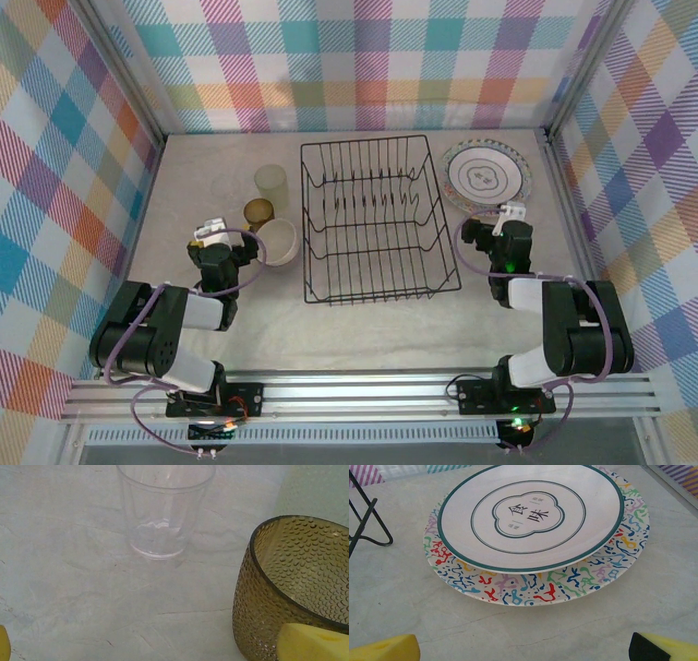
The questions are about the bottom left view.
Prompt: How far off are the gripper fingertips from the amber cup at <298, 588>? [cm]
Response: Estimated at 13.2 cm.

